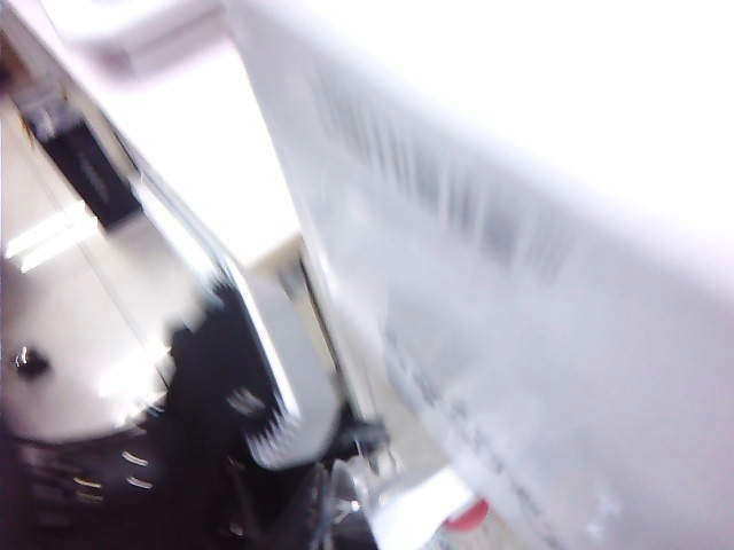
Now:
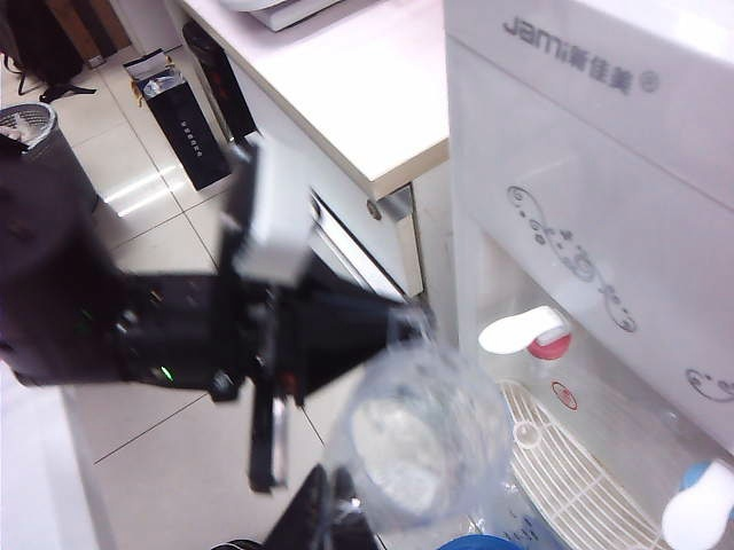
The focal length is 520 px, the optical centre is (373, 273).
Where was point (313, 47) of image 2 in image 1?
[182, 92]
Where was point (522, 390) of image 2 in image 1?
hidden
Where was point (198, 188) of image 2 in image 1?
[106, 234]
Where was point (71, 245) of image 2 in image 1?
moved
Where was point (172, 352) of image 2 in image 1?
moved
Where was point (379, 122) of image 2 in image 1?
[256, 184]
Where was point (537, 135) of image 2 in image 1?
[396, 271]
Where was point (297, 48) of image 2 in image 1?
[163, 95]
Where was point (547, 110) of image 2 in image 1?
[400, 243]
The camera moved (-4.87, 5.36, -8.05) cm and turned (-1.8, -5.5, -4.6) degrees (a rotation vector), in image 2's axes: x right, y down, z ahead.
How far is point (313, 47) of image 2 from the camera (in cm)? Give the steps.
In image 1: (182, 92)
Lens distortion: small
With the camera's turn undone = (182, 92) rotated by (1.8, 5.5, 4.6) degrees = (250, 66)
Disparity in x = 250 − 313 = -63 px
Pixels from centre = 250 − 373 = -123 px
Depth = (focal length × move right − pixels from centre × move ahead) ÷ disparity = (520 × (-4.87) − (-123) × (-8.05)) ÷ (-63) = (-2532.4 − 990.15) ÷ (-63) = -3522.55 ÷ (-63) = 55.9 cm
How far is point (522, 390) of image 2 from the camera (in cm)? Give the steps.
In image 1: hidden, so can't triangulate
Depth ≈ 47.7 cm
